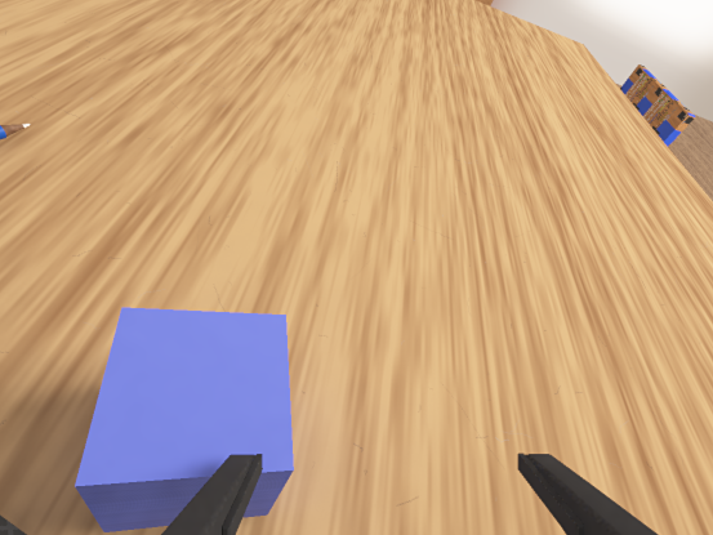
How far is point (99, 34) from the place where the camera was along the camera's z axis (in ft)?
1.109

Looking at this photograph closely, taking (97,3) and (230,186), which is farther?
(97,3)

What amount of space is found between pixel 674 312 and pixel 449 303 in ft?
0.650

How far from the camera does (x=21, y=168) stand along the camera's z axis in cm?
22.2

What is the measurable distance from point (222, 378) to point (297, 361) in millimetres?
71

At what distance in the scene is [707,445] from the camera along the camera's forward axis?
0.769ft

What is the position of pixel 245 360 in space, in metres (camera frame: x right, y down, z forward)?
(-0.035, 0.029, 0.131)

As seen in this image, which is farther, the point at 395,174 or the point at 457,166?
the point at 457,166

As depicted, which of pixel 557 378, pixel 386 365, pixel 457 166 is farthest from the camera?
pixel 457 166

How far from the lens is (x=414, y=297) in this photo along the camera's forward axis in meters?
0.244

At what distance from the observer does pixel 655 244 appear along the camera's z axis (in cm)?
38.1

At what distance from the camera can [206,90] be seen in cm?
32.9

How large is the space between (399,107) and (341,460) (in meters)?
0.345

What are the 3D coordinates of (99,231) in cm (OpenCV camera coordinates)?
(-12.9, -1.8, 21.0)

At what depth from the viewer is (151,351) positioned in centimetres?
12.4

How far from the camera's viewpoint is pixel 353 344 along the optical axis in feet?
0.687

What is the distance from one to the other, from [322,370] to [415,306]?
7.2 centimetres
